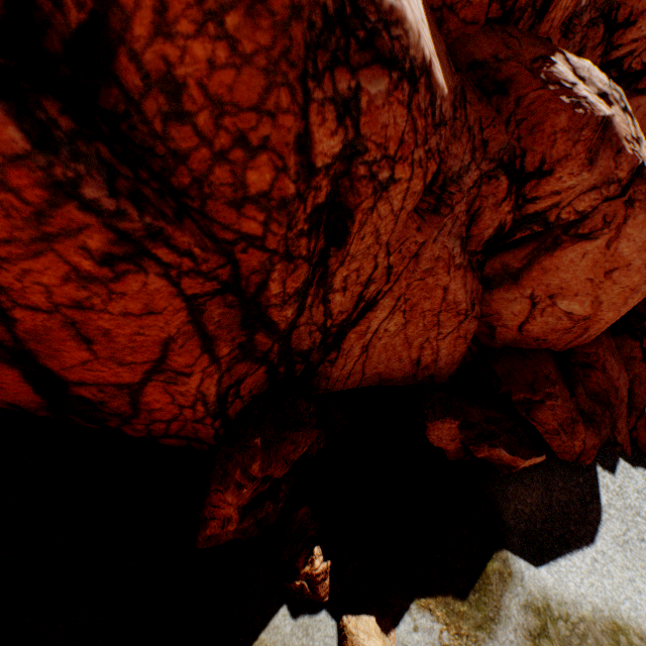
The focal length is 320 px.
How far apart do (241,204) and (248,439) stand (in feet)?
19.8

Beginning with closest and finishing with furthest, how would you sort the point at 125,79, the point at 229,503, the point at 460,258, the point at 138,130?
the point at 125,79
the point at 138,130
the point at 229,503
the point at 460,258

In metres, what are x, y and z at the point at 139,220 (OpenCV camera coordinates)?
(-3.13, -1.75, 5.52)

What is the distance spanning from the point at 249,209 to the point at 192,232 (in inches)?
44.0

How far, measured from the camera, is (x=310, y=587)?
8914 mm

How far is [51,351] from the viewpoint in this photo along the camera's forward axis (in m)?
6.64

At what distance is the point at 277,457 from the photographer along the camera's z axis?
8.73 meters

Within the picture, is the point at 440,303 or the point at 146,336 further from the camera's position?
the point at 440,303

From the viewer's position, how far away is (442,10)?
12008 millimetres

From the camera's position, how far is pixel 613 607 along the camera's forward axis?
517 inches

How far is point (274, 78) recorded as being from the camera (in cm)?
511

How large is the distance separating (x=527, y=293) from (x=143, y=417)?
18.9 metres

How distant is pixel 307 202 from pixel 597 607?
18806 millimetres

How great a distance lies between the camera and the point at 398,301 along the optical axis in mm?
12094

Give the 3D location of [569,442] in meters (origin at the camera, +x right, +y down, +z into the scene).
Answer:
(13.19, 6.39, 17.27)

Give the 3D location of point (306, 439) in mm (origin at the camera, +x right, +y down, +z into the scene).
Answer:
(-495, 3468, 9609)

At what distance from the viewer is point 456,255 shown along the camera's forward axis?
12.6 metres

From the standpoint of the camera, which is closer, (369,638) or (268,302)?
(268,302)

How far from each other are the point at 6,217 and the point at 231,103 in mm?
3759

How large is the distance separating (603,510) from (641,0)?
28.4 meters

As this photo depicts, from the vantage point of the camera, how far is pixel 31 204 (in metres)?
4.66

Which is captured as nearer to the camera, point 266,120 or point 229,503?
point 266,120

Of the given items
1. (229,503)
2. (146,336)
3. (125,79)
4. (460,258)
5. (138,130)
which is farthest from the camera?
(460,258)
